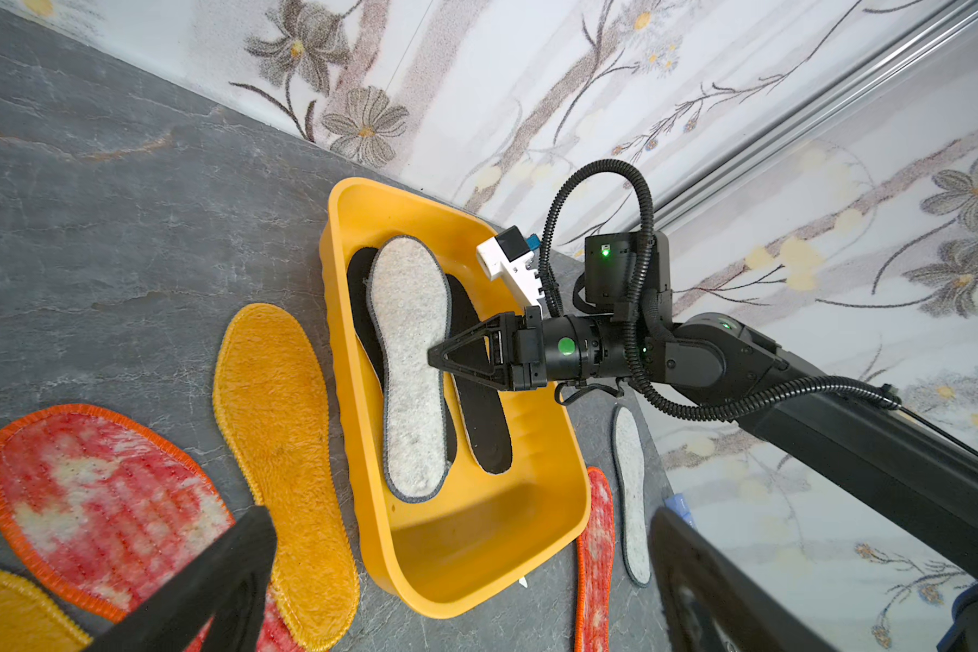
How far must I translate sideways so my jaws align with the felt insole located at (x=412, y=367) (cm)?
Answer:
4.8 cm left
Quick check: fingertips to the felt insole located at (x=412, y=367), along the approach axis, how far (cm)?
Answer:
21.5 cm
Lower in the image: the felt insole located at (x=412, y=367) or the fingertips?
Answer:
the fingertips
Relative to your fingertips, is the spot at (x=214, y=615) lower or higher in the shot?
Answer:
lower
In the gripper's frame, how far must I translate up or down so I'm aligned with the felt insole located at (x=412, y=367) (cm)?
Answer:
9.6 cm down
